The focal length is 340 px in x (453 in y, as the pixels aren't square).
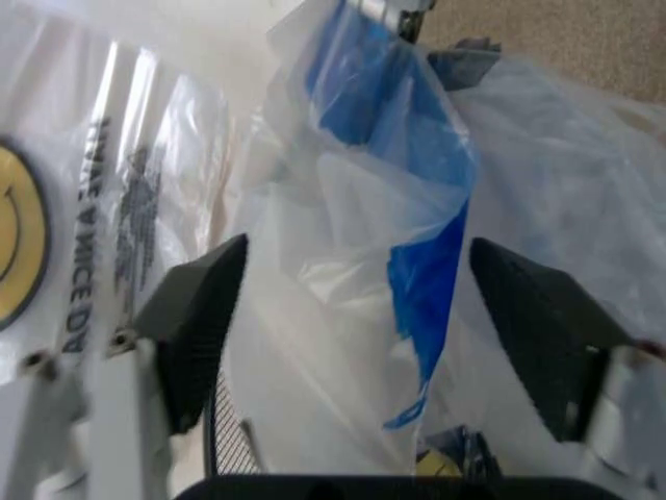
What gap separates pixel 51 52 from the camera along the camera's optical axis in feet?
0.90

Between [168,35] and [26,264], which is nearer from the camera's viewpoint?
[26,264]

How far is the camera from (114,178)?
13.20 inches

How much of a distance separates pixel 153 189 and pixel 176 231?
0.04 metres

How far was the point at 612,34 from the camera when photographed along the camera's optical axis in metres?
0.32

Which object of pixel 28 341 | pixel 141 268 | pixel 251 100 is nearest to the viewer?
pixel 28 341

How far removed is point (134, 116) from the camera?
12.95 inches

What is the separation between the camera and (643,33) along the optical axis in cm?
30.6

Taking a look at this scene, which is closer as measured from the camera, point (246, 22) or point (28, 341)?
point (28, 341)

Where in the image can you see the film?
[344,314]

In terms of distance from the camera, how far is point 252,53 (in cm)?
48.0

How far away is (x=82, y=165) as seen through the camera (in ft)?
1.04

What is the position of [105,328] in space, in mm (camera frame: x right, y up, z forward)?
(-210, -53, 315)

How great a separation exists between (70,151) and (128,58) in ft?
0.28

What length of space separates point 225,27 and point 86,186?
9.43 inches

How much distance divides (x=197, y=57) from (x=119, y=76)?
0.417 ft

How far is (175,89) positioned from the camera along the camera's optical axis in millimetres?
343

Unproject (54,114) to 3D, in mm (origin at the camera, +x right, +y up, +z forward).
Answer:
(-242, 91, 295)
